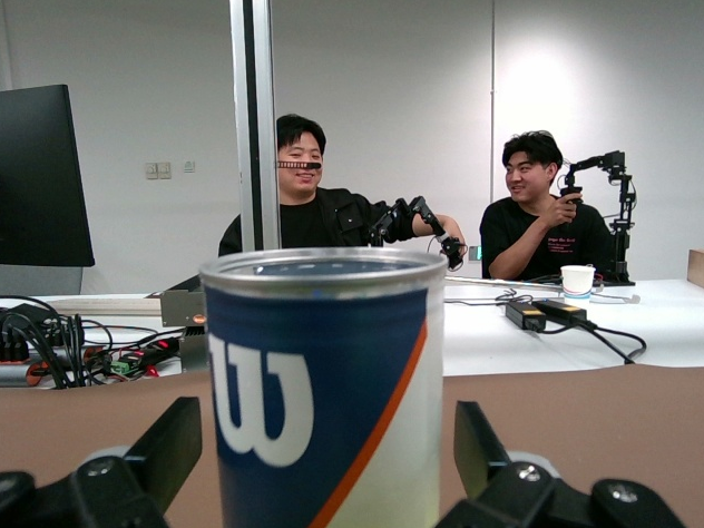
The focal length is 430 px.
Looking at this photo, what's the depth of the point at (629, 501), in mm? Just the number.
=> 93
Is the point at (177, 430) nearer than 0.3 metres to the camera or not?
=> yep
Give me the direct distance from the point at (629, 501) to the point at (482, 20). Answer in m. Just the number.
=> 3.761
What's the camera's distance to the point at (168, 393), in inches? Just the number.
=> 20.4
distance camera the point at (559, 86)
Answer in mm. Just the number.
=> 3287
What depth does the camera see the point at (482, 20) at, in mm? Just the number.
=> 3218
